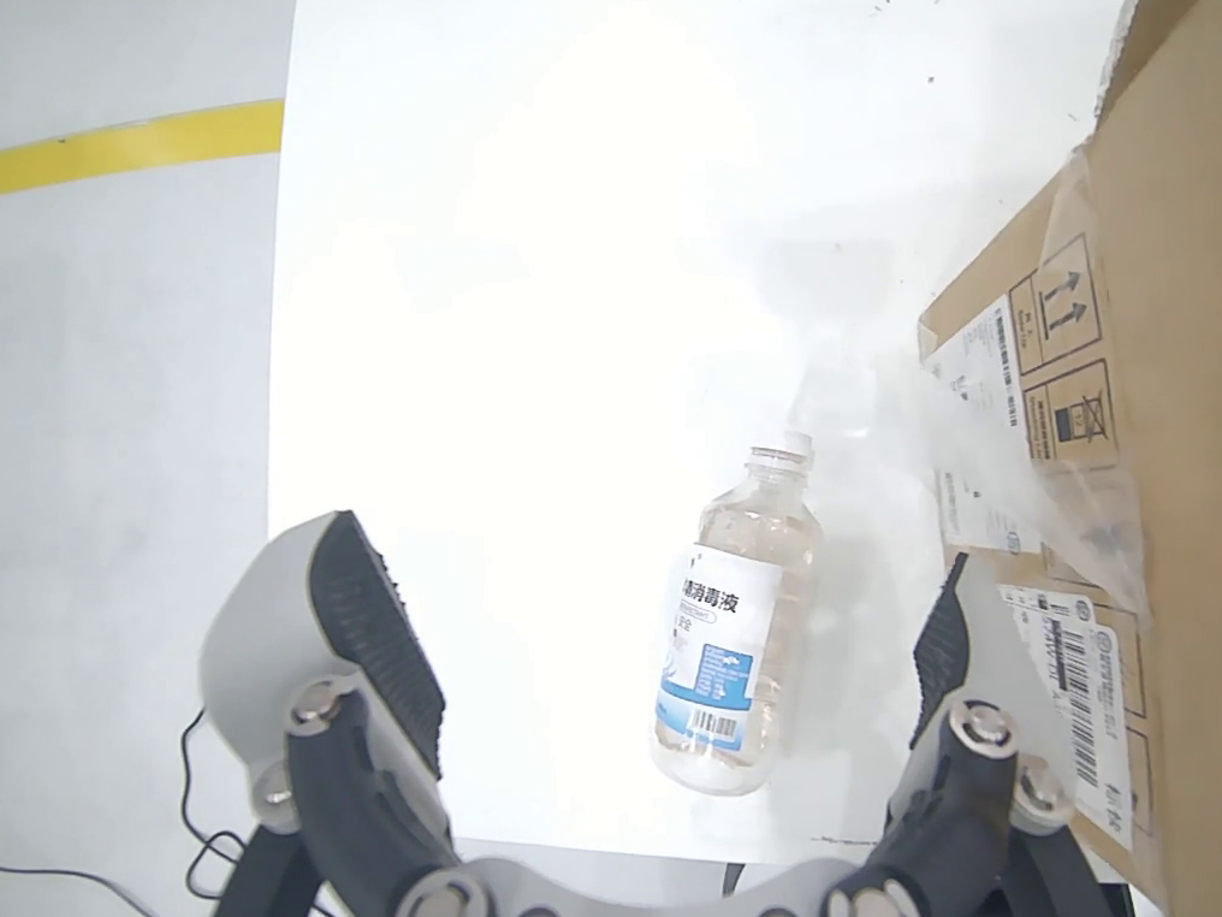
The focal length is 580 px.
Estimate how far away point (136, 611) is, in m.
1.027
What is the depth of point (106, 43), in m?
1.049
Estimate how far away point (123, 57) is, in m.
1.045
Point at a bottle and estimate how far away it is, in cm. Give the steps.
Location: (736, 638)
Edge pixels: (703, 791), (779, 438)
Span in the image = √((779 - 703)² + (791 - 438)²) = 361 px
True span ≈ 17.5 cm
Distance = focal length × true span / span in the image = 580 × 17.5 / 361 = 28.1 cm
